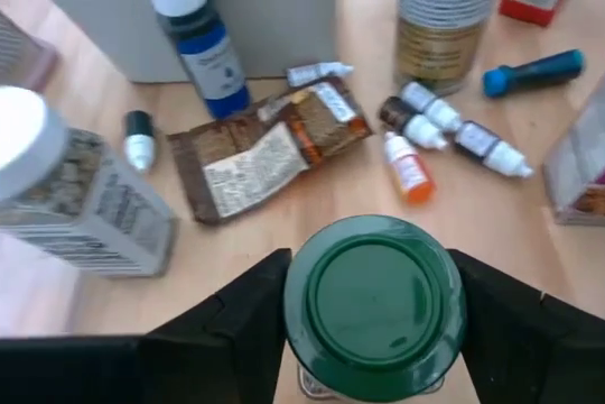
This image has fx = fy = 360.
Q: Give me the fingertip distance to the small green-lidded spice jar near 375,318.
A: The small green-lidded spice jar near 375,318 is 3.2cm away.
